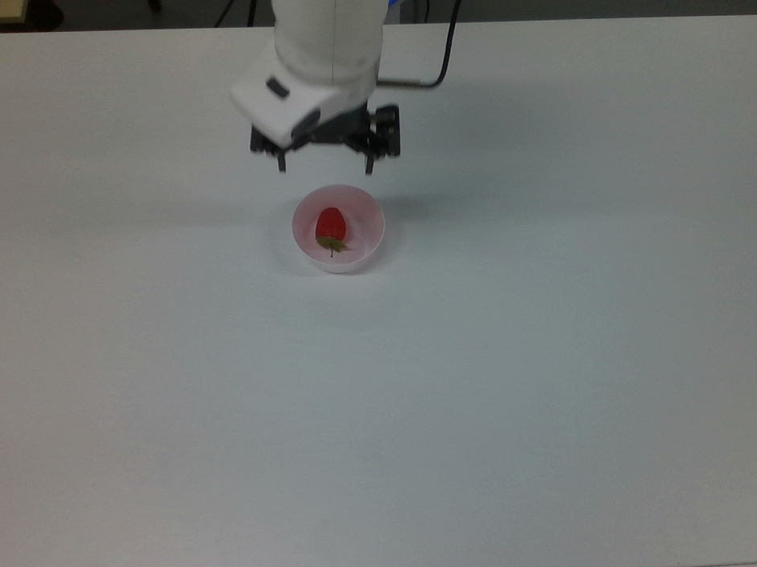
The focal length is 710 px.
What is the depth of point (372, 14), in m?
0.51
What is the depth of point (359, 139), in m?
0.72
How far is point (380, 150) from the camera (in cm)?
74.3
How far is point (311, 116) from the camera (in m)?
0.58
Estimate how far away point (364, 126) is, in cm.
69.1
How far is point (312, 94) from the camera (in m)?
0.57
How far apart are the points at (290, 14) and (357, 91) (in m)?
0.10
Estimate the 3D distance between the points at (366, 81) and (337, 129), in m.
0.07
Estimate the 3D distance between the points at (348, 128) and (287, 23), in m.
0.15
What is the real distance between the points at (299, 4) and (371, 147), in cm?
24.9
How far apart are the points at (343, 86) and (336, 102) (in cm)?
1.7
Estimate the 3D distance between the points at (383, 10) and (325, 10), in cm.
5.3
